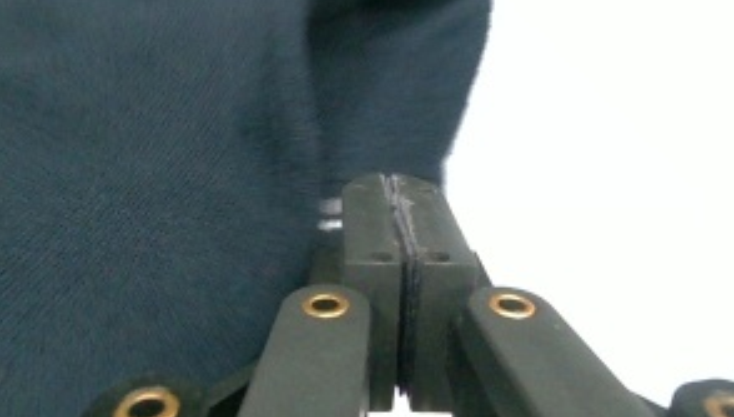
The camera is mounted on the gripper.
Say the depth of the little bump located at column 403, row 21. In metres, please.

0.154 m

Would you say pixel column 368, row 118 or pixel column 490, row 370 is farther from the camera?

Pixel column 368, row 118

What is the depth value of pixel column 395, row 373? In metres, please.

0.081 m

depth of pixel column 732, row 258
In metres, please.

0.167 m

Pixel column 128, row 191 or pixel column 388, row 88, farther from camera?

Pixel column 388, row 88

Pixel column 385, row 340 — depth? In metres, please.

0.079 m

